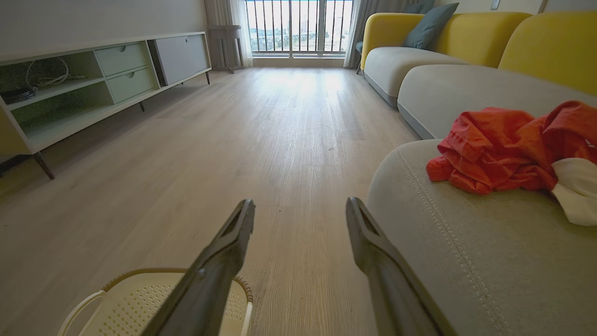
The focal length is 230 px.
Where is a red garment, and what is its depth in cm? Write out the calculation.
Location: (502, 146)
Endpoints: (509, 109), (514, 188)
Apparent size = sqrt((514 - 509)**2 + (188 - 109)**2) = 79 px
Actual size ~ 10.4 cm
Distance from the camera = focal length * actual size / apparent size = 230 * 10.4 / 79 = 30.3 cm
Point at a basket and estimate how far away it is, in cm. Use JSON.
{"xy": [133, 295], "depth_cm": 43.0}
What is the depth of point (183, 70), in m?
1.953
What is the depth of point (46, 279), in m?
0.600
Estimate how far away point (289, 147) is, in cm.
123.0
